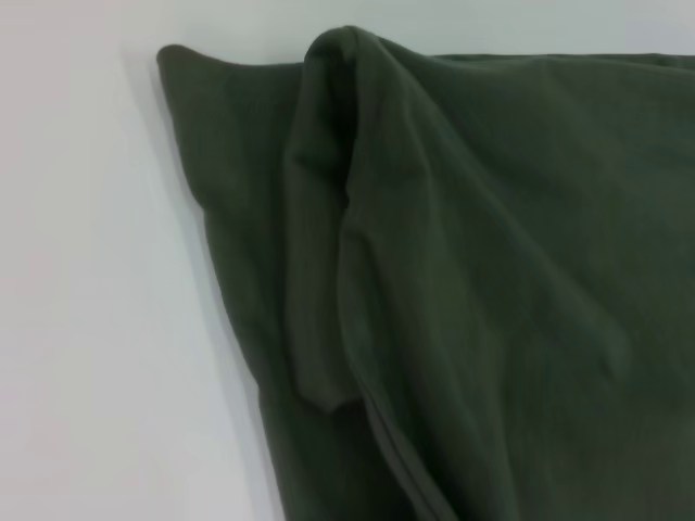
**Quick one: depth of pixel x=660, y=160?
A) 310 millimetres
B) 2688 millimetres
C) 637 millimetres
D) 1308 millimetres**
A) 310 millimetres

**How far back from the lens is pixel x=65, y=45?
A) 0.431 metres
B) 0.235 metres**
B) 0.235 metres

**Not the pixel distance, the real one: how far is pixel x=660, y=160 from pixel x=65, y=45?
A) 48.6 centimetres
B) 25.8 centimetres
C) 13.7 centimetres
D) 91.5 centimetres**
B) 25.8 centimetres

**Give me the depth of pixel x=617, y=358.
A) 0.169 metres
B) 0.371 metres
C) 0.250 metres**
C) 0.250 metres

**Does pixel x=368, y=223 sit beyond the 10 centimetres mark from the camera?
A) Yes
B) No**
A) Yes

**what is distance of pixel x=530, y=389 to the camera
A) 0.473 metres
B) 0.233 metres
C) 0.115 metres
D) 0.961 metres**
B) 0.233 metres

